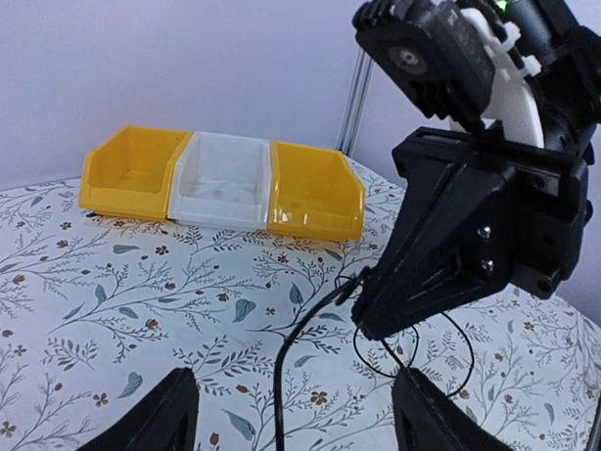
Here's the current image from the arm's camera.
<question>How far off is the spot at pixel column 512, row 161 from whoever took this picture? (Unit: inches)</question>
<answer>4.8 in.</answer>
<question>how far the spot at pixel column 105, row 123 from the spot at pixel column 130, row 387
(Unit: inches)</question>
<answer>17.1 in.</answer>
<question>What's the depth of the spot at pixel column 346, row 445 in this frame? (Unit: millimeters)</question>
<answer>213 mm.</answer>
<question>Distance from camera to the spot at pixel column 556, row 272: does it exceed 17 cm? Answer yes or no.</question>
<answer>No.</answer>
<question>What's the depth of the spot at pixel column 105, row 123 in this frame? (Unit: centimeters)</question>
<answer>47.0 cm.</answer>
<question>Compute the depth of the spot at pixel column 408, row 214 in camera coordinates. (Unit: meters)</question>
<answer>0.138 m.</answer>
